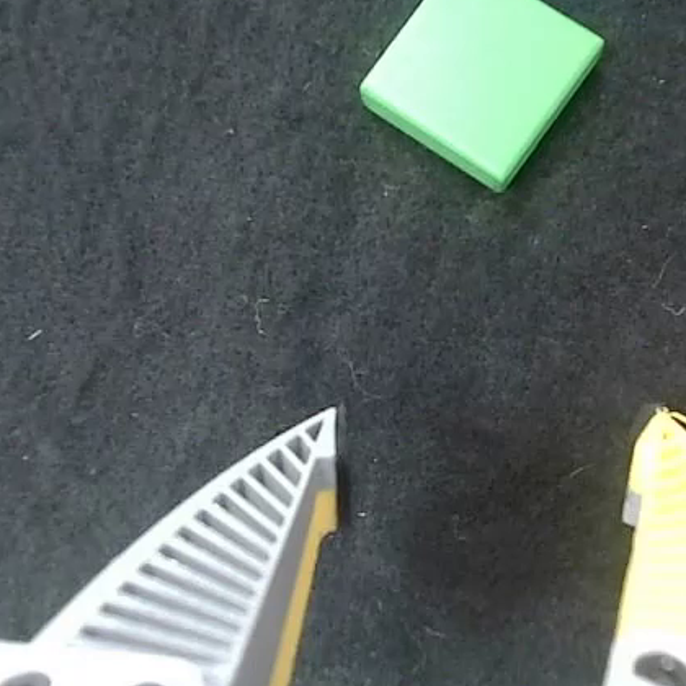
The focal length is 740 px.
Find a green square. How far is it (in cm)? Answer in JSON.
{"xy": [485, 62], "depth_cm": 14.9}
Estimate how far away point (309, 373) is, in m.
0.151
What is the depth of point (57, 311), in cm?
15.9
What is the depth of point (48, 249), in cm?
16.2
